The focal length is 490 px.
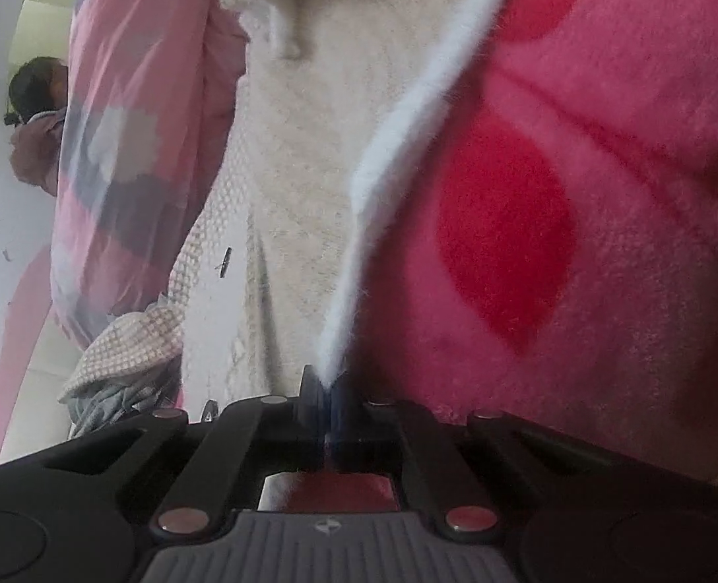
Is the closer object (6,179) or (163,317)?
(163,317)

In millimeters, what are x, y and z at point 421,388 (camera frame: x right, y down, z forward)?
(17, 26, 129)

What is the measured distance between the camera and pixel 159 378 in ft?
2.079

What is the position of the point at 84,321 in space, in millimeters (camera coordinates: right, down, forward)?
(-524, 64, 849)

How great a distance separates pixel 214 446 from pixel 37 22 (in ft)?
8.511

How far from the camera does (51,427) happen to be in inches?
46.72

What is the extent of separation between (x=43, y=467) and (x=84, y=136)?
0.735m

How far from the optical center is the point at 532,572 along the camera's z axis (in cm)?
5.0

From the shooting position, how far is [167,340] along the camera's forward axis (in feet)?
1.903

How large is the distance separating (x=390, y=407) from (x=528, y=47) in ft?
0.269

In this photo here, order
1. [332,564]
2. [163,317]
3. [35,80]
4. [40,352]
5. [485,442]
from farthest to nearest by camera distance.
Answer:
[40,352] > [35,80] > [163,317] > [485,442] > [332,564]

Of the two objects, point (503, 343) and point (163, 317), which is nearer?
point (503, 343)

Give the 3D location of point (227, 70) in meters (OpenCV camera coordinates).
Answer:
(-0.201, -0.341, 0.693)

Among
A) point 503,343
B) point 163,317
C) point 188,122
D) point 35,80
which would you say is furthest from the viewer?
point 35,80

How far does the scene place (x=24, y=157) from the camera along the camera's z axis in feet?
3.300

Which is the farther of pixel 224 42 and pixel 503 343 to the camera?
pixel 224 42

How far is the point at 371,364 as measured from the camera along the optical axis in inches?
5.29

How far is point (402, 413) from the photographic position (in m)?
0.094

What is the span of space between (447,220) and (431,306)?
0.86 inches

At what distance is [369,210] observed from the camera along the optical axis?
0.430ft

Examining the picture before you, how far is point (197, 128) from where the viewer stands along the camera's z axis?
71.7 centimetres

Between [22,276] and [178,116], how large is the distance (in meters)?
1.312

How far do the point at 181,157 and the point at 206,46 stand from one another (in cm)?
17.8
